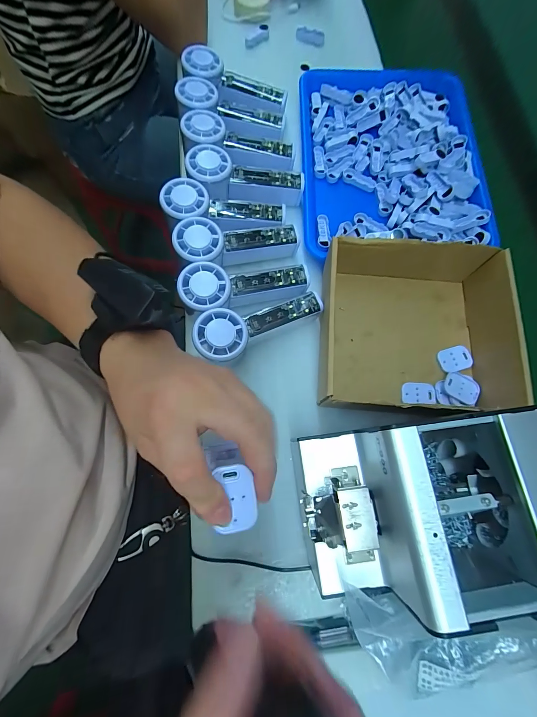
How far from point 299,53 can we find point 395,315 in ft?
1.86

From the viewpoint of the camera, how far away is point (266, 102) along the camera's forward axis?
0.43 meters

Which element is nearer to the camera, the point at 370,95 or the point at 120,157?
the point at 370,95

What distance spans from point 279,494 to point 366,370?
0.18m

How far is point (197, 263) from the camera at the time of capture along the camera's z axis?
1.080 ft

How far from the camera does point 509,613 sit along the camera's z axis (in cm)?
18.4

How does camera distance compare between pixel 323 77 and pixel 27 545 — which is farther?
pixel 323 77

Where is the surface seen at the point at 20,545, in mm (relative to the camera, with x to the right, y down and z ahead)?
(-183, 138, 219)

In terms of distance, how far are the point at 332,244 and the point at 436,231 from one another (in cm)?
16.1

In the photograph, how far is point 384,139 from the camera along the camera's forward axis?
44.8 centimetres

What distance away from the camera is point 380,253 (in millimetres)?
354

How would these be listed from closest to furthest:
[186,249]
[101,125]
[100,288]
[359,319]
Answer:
[100,288] → [186,249] → [359,319] → [101,125]

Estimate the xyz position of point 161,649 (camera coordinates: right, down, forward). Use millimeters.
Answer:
(-131, 355, 363)

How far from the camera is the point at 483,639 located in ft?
0.73

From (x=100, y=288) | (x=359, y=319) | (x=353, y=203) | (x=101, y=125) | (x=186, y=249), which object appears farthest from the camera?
(x=101, y=125)

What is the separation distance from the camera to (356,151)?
44.1 centimetres

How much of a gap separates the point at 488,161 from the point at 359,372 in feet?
4.94

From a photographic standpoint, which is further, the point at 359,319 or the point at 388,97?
the point at 388,97

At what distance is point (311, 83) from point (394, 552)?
0.63 m

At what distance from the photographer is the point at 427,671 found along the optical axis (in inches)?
9.34

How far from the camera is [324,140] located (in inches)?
17.73

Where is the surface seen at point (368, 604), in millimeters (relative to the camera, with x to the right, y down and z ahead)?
(79, 194, 234)

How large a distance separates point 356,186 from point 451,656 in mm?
521
